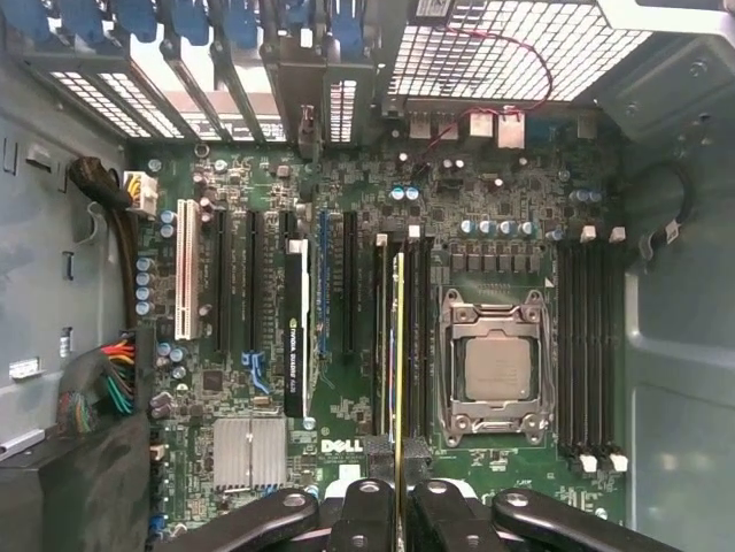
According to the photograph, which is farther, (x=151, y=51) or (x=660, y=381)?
(x=660, y=381)

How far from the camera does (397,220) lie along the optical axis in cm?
30.0

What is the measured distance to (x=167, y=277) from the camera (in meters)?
0.29

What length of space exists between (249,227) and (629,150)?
255mm

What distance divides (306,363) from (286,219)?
104 mm

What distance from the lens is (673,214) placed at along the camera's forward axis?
26.8cm

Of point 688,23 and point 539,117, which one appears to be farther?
point 539,117

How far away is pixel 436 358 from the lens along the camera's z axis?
11.76 inches

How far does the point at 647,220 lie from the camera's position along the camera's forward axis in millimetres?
289

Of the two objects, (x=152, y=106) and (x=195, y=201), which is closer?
(x=152, y=106)

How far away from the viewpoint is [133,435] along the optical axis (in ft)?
0.80

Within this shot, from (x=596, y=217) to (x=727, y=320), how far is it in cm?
10.3

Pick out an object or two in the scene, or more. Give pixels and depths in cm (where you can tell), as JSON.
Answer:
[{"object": "CPU socket", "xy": [496, 368], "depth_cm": 29.5}, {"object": "ram", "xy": [399, 346]}]

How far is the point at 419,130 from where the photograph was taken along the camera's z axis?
0.944 feet

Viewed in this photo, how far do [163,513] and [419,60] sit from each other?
12.03 inches

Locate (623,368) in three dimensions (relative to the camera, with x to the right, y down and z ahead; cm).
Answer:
(17.5, 5.8, 30.7)

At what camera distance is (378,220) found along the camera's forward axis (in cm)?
29.9

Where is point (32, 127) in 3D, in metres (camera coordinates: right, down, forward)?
(-0.148, -0.069, 0.200)
